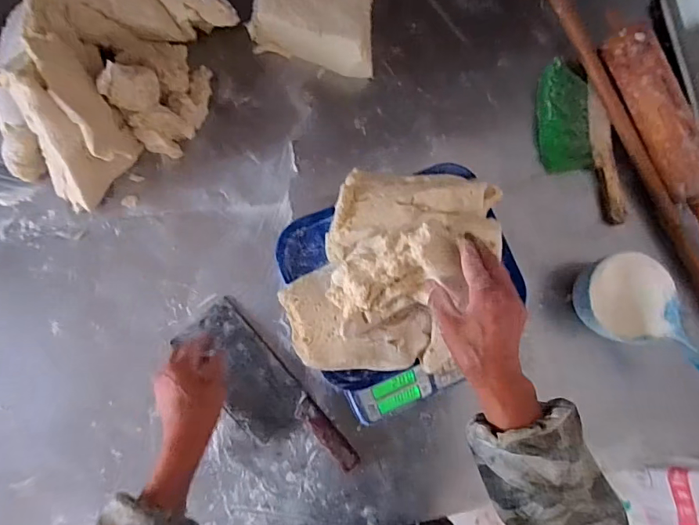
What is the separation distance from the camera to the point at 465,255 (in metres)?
0.447

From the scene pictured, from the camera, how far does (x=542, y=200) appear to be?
0.715 meters

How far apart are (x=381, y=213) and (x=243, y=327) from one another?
276 mm

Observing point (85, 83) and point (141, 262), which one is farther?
point (141, 262)

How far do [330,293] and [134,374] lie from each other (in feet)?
1.098

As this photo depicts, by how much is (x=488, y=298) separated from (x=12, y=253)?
67.0 centimetres

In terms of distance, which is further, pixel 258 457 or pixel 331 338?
pixel 258 457

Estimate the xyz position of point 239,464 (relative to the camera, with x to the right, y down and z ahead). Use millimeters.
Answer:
(-159, 291, 640)

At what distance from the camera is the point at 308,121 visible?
2.326 ft

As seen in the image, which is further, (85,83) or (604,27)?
(604,27)

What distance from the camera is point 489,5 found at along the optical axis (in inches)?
29.61

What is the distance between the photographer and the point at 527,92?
2.420ft

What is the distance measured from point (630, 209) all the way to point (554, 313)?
20.3 cm

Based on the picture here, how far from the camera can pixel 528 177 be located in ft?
2.356

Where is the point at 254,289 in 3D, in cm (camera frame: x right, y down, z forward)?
(-14.3, 4.1, 66.8)

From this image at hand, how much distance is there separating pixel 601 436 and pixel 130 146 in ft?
2.714

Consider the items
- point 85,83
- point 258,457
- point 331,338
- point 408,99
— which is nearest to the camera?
point 331,338

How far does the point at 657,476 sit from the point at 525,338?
0.505 m

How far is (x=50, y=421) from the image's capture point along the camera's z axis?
24.29 inches

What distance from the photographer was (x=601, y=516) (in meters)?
0.373

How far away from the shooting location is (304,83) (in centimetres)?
72.0

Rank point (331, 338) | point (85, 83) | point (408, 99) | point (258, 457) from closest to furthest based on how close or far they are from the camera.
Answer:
point (331, 338)
point (85, 83)
point (258, 457)
point (408, 99)

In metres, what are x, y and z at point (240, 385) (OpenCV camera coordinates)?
(-0.159, 0.179, 0.649)
